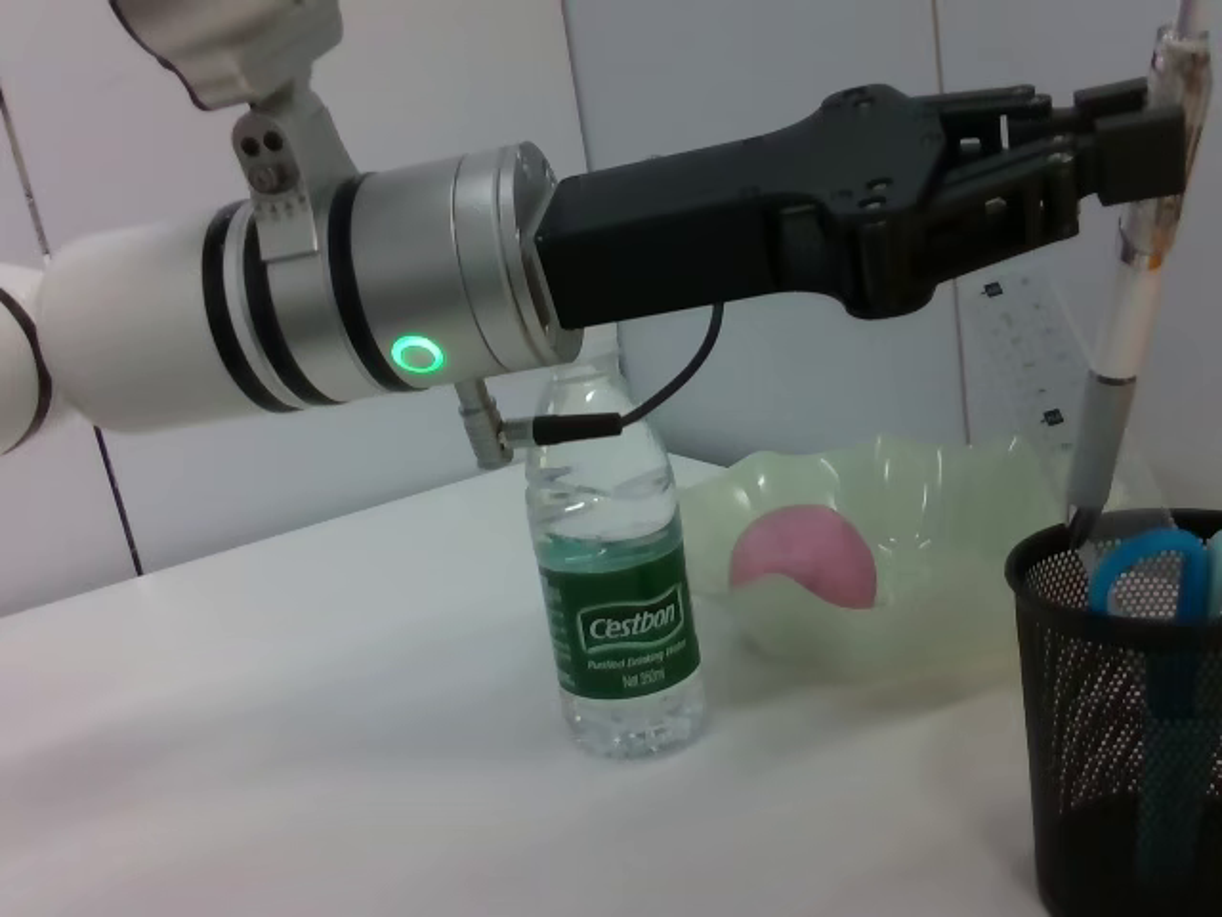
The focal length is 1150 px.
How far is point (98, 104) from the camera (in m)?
0.755
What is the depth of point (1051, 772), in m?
0.322
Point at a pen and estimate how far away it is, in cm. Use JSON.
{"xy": [1127, 287], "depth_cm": 31.4}
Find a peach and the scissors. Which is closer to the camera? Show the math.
Peach: at (808, 554), depth ≈ 51.5 cm
Scissors: at (1152, 574), depth ≈ 30.1 cm
Comparison: 30.1 < 51.5
Closer to the camera: scissors
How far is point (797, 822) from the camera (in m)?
0.407
